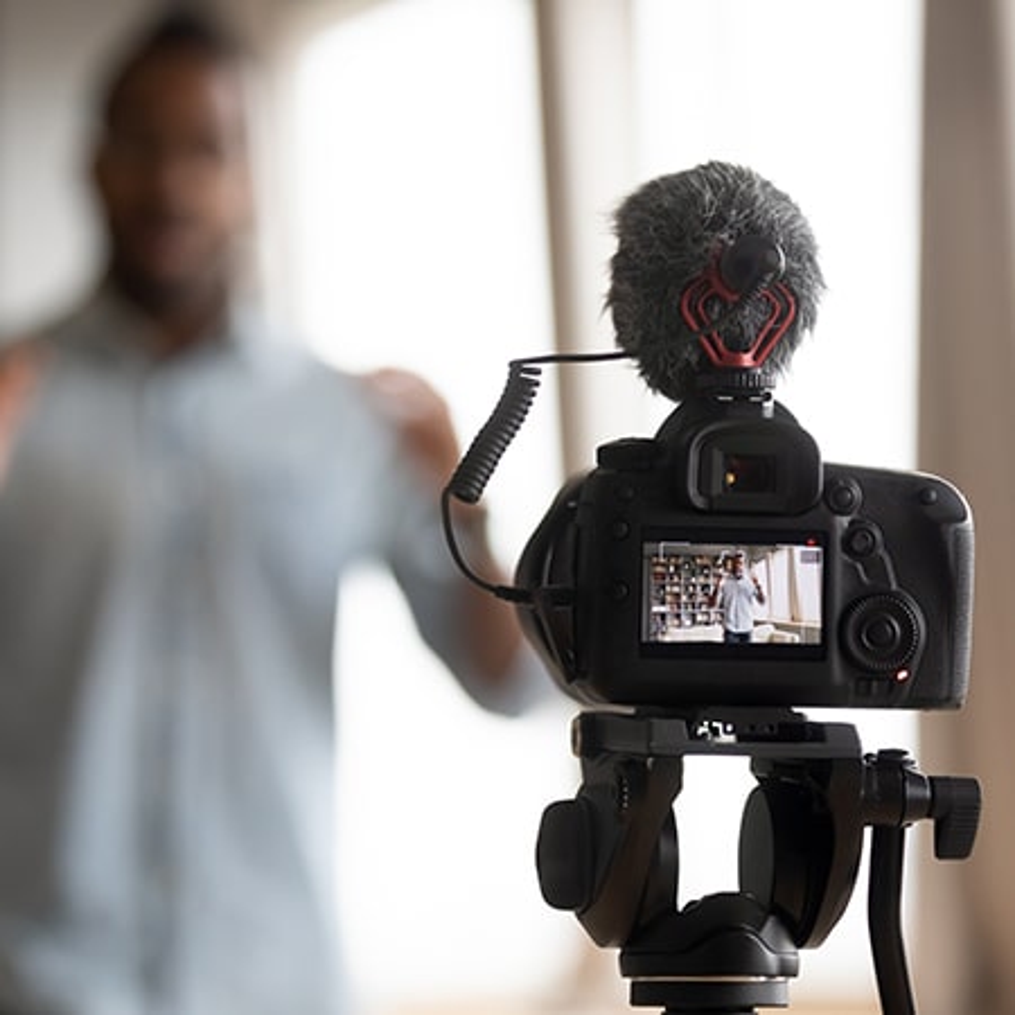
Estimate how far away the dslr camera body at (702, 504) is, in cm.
138.8
